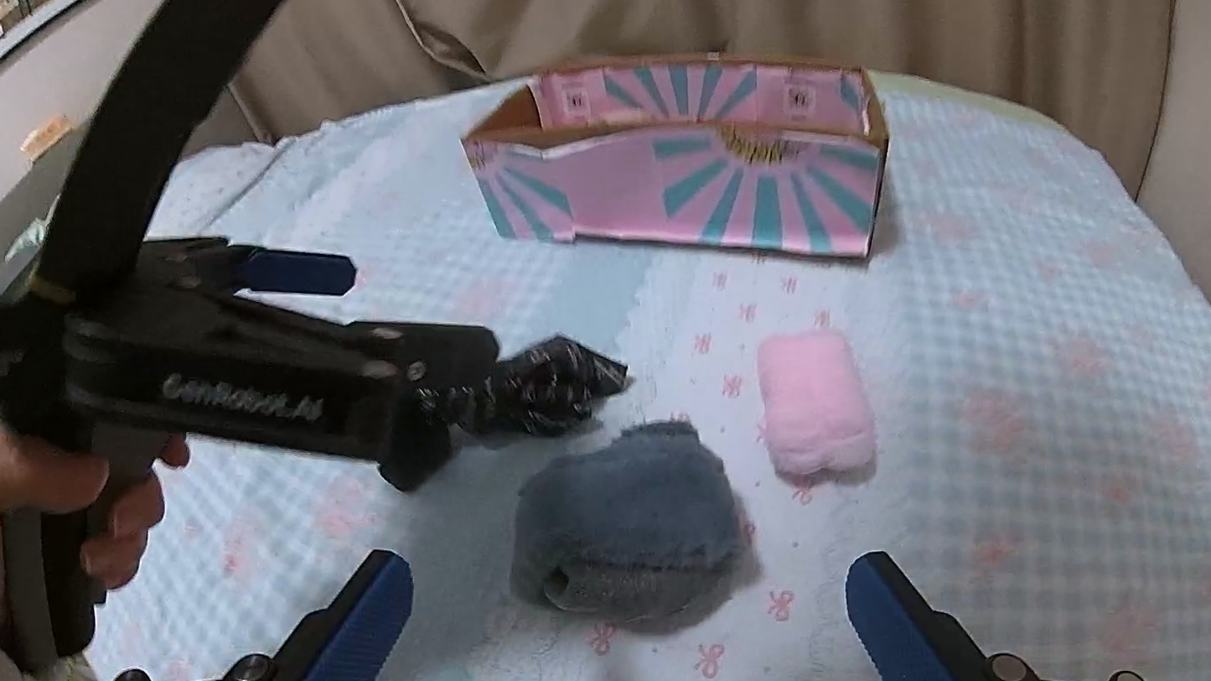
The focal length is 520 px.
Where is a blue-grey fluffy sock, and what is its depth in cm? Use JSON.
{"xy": [623, 532], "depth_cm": 17.0}
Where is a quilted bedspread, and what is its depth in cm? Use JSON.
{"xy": [1018, 324], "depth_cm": 27.4}
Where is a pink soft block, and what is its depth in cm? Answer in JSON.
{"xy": [818, 415], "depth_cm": 22.8}
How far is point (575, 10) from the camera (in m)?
0.687
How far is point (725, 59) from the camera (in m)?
0.385
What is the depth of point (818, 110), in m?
0.390
